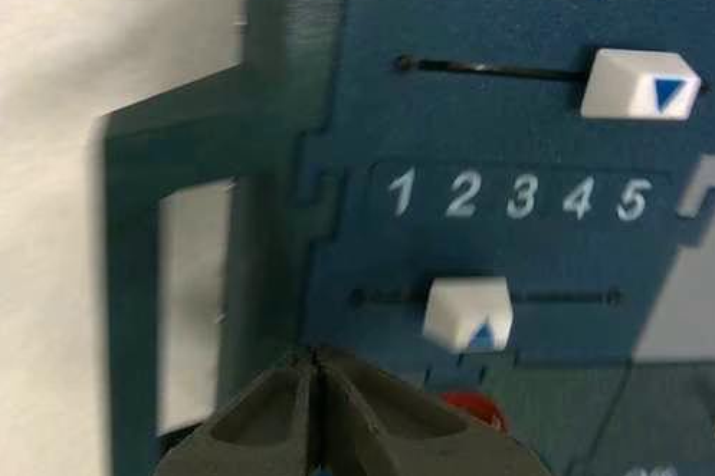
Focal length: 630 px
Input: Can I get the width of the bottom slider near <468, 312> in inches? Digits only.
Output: 0.8
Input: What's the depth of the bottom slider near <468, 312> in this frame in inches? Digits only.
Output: 5.5
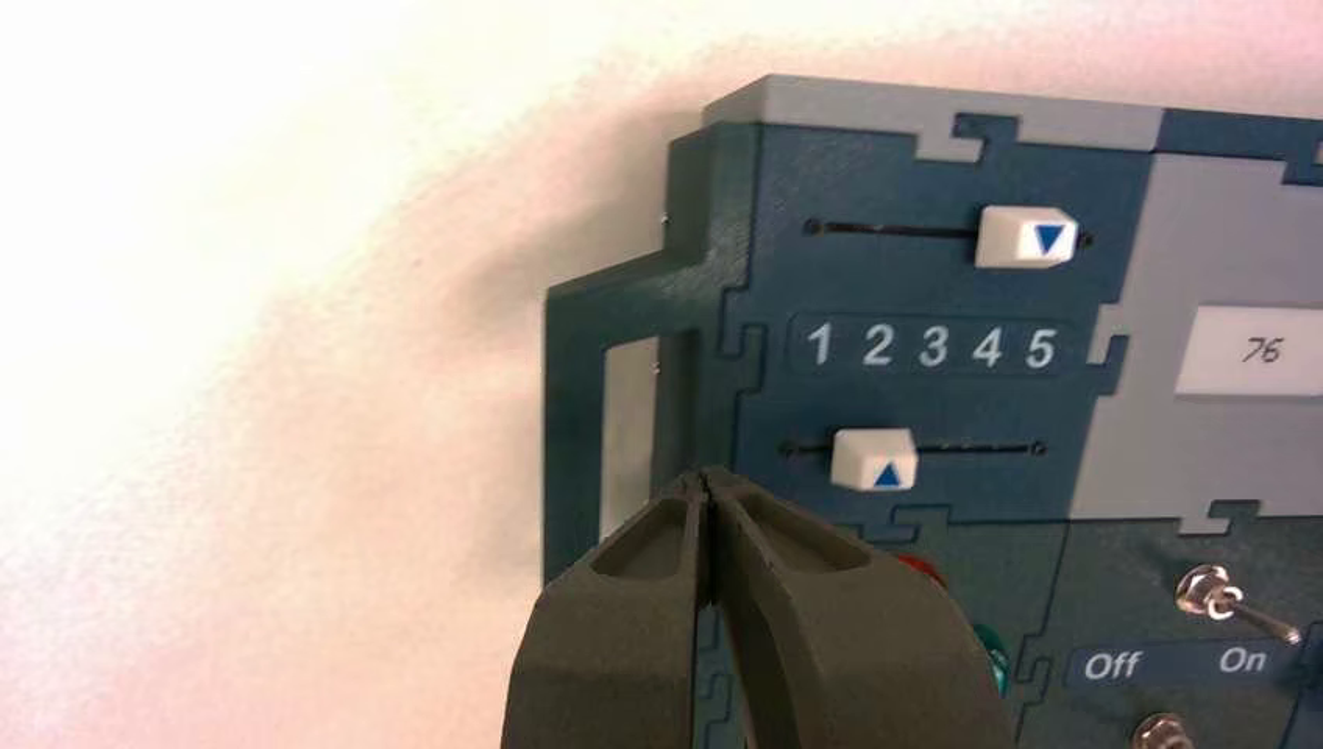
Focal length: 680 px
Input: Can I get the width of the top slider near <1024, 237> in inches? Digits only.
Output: 0.6
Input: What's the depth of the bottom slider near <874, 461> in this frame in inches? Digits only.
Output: 6.4
